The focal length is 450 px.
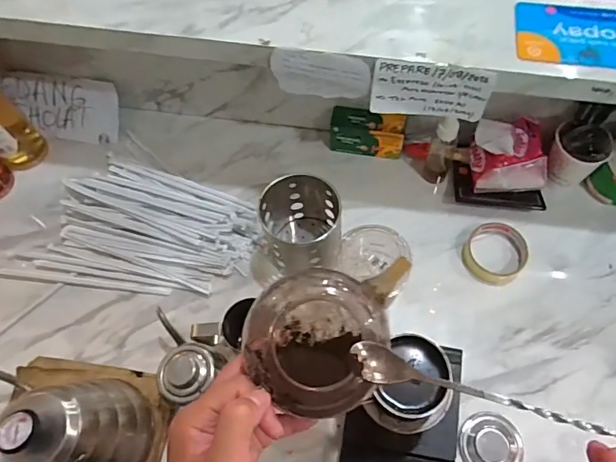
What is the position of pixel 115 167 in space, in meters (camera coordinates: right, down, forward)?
(-0.298, -0.099, 0.727)

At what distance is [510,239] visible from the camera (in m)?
0.63

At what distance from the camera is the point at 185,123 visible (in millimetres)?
771

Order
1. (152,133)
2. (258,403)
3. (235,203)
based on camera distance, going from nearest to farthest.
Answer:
(258,403)
(235,203)
(152,133)

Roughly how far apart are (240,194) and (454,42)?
375 mm

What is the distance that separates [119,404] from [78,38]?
420 millimetres

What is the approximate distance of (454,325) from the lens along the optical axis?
1.966ft

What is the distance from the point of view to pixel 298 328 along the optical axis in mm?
371

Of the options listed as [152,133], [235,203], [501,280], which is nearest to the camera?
[501,280]

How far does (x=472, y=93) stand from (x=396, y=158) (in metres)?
0.24

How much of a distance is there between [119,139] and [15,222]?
0.646 ft

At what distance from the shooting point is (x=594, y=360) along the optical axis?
55.5 cm

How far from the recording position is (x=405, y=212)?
0.66 metres

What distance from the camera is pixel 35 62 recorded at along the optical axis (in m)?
0.79

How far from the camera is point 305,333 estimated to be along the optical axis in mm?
370

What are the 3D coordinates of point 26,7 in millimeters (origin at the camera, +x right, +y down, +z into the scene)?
(-326, -260, 551)

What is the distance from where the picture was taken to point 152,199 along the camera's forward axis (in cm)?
68.6

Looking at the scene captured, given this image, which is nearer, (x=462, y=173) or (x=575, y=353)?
(x=575, y=353)

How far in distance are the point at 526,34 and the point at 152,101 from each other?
57.5 cm

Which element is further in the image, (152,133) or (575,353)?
(152,133)

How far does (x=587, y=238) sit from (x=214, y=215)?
1.776 feet

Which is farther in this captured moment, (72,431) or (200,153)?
(200,153)

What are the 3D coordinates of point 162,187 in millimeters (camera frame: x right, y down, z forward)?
(-219, -66, 705)
